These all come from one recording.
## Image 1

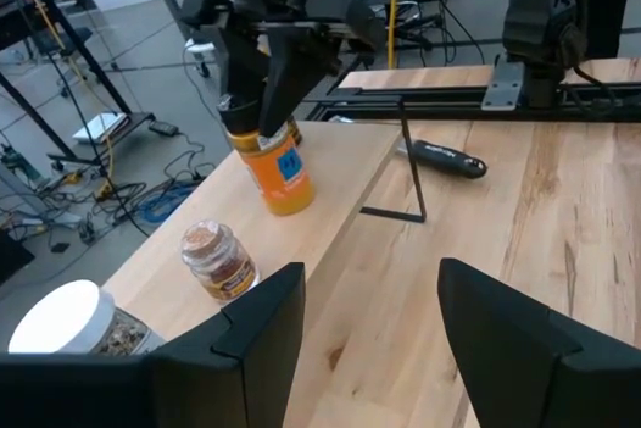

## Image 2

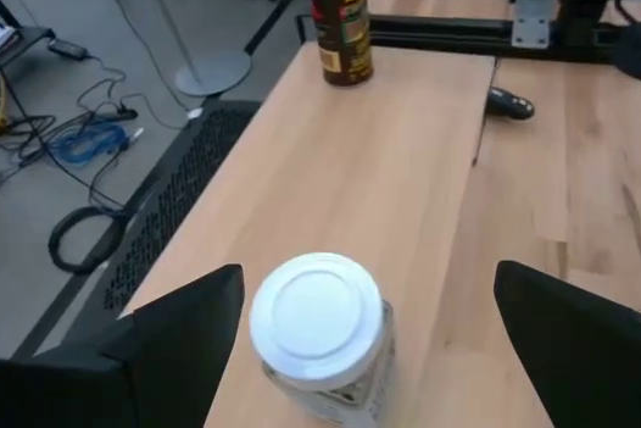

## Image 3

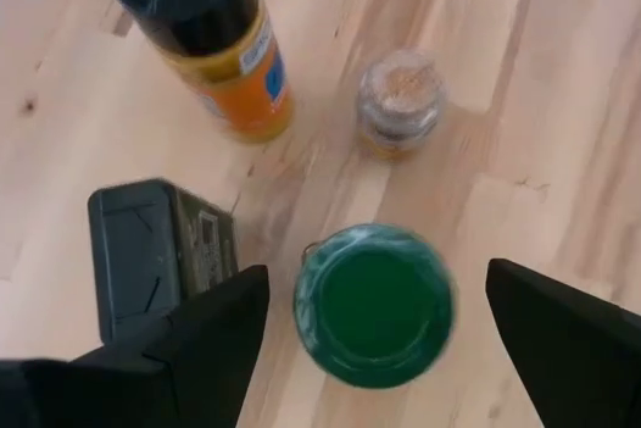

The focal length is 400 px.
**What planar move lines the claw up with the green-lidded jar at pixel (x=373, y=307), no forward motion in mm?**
1 to the left, 8 down

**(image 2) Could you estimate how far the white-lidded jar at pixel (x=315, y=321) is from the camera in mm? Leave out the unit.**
130

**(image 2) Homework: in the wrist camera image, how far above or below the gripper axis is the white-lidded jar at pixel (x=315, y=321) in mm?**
22 down

